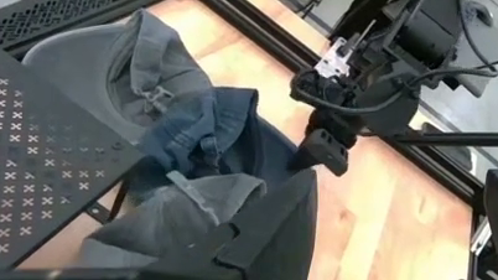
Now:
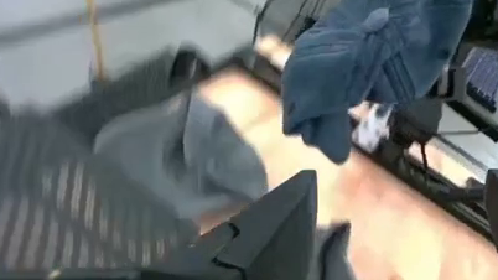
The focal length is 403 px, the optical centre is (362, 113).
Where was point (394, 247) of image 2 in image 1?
[347, 184]
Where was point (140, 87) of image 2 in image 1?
[80, 5]
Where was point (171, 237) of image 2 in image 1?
[115, 161]
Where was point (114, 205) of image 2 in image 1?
[49, 124]
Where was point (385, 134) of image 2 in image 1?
[345, 72]
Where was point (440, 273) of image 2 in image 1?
[390, 210]
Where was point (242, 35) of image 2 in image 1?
out of view
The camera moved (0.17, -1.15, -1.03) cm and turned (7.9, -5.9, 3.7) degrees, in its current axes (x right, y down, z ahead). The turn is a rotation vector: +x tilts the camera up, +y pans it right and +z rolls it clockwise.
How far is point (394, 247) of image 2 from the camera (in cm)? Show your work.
In image 1: (347, 184)
Lens distortion: small
Without the rotation = (347, 184) rotated by (-7.9, 5.9, -3.7) degrees = (395, 243)
Parallax in y = 243 - 247 = -4 px, too small to triangulate
Estimated depth ≈ 67.2 cm
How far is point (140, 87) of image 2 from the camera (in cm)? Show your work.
In image 1: (80, 5)
Lens distortion: small
Without the rotation = (80, 5) rotated by (-7.9, 5.9, -3.7) degrees = (139, 83)
Parallax in y = 83 - 87 = -4 px, too small to triangulate
Estimated depth ≈ 102.9 cm
